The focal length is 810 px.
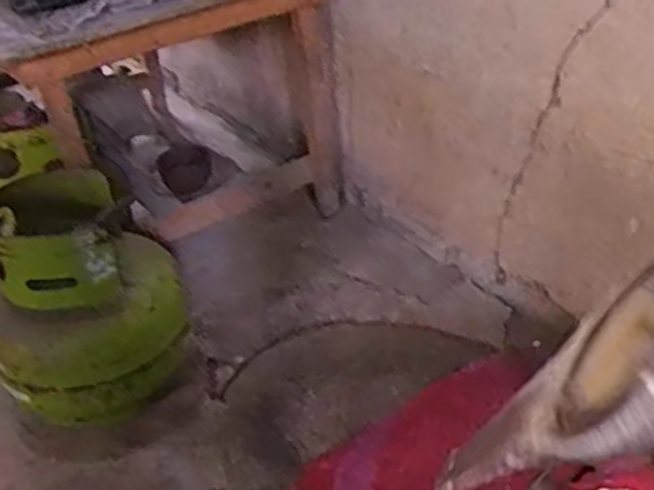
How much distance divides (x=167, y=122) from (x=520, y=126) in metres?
1.112

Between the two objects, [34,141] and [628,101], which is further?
[34,141]

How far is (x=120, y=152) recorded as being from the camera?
1.247m

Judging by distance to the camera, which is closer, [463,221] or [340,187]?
[463,221]

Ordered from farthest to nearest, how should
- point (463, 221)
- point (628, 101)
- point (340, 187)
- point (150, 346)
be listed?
point (340, 187)
point (463, 221)
point (150, 346)
point (628, 101)

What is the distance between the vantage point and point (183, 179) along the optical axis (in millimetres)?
1284

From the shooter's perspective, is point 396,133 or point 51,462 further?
point 396,133

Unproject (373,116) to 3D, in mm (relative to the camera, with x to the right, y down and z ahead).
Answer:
(79, -217, 1367)

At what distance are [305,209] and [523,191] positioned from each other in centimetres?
51.9

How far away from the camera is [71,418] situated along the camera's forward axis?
3.371ft

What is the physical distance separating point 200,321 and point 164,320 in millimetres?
205

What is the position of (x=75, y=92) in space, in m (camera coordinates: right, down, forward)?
(-0.464, -0.283, 1.496)

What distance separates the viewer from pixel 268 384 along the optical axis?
1110mm

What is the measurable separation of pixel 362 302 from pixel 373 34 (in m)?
0.422

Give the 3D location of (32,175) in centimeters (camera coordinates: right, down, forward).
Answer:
(-39.5, -9.3, 108.8)

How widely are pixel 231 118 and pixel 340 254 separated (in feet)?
1.971

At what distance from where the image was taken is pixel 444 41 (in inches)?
43.21

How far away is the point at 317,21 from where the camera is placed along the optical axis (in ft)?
4.367

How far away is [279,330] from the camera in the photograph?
1.259m

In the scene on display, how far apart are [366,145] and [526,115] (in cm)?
48.2

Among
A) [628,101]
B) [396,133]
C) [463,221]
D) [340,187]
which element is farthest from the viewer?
[340,187]

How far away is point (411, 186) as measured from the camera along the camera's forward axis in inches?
50.70

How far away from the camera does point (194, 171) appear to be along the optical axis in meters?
1.292
